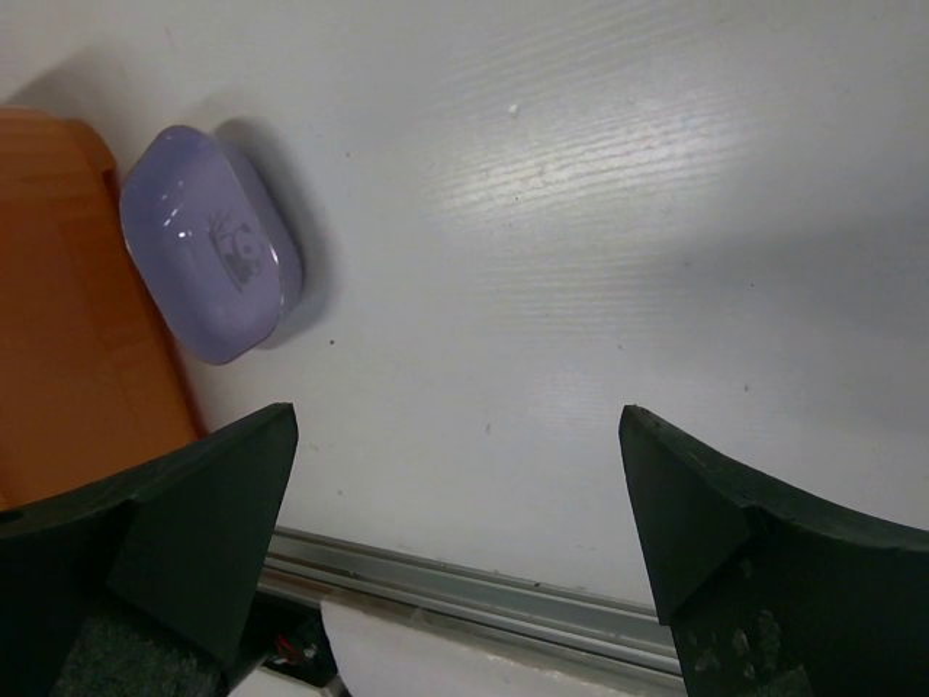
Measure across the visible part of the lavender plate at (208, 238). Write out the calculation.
True span ≈ 14.3 cm
Opposite edges: (154, 141), (261, 340)
Apparent span = √((261 - 154)² + (340 - 141)²) = 226 px
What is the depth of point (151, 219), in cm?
41.1
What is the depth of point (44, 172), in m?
0.40
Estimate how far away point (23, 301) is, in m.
0.38
